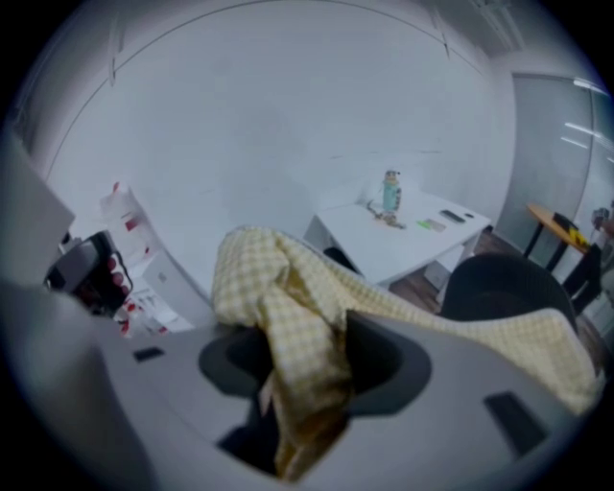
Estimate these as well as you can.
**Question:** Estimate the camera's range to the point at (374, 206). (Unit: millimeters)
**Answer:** About 838 millimeters.

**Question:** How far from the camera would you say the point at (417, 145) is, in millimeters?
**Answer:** About 781 millimeters.

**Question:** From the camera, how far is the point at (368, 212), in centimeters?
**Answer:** About 78.9 centimeters.

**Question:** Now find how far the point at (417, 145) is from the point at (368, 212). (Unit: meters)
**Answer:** About 0.686 meters.

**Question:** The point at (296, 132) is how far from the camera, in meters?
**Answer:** About 0.647 meters.

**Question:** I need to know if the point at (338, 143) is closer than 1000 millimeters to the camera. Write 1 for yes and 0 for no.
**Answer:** 1

